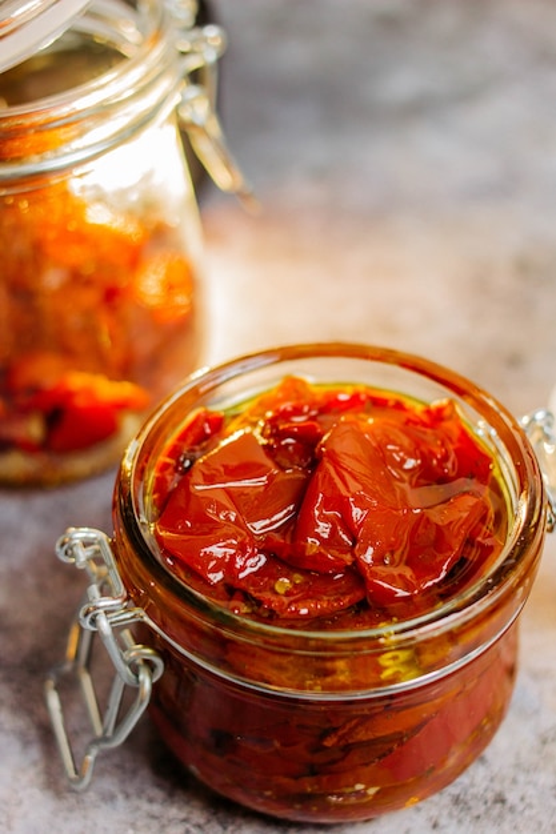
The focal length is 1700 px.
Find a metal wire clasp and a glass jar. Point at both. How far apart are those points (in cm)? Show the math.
Metal wire clasp: at (118, 645), depth ≈ 36.4 cm
Glass jar: at (303, 676), depth ≈ 33.1 cm
Gap across the image ≈ 3.9 cm
Depth gap = 36.4 − 33.1 = 3.3 cm
Straight-line distance = √(gap across the image² + depth gap²) = √(3.9² + 3.3²) = 5.1 cm
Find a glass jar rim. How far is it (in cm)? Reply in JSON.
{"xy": [390, 630], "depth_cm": 32.6}
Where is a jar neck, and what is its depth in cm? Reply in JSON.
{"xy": [318, 645], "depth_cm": 32.6}
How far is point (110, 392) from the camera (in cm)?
45.1
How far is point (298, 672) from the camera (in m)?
0.330
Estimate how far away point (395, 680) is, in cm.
33.1
